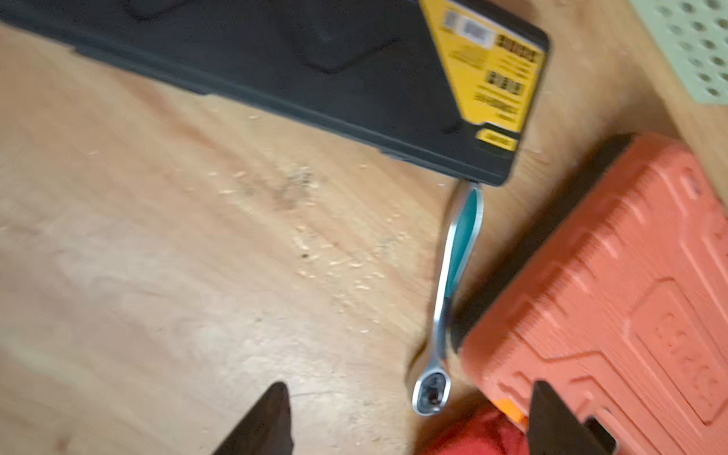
Query: does the spot at (273,134) sit further than 90 mm away from the lens
A) Yes
B) No
Result: A) Yes
Query: Of the spot at (600,96) and the spot at (162,181), which lies nearer to the camera?
A) the spot at (162,181)
B) the spot at (600,96)
Result: A) the spot at (162,181)
Query: Which has more distance from the camera: the spot at (319,303) or the spot at (211,150)?
A) the spot at (319,303)
B) the spot at (211,150)
Result: A) the spot at (319,303)
